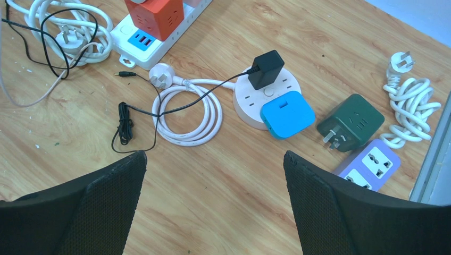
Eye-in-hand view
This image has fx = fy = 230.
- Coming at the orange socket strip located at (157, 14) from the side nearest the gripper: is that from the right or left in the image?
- Right
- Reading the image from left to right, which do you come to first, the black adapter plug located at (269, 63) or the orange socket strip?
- The orange socket strip
